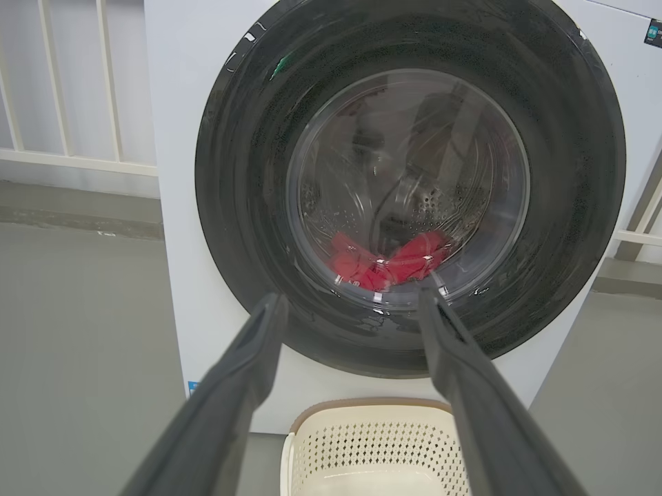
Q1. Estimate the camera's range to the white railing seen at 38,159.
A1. 105.0 centimetres

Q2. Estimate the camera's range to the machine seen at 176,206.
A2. 40.0 centimetres

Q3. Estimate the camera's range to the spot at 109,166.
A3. 104.8 centimetres

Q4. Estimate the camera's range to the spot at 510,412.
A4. 5.9 centimetres

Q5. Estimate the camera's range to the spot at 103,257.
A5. 99.5 centimetres

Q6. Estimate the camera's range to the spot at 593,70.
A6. 27.8 centimetres

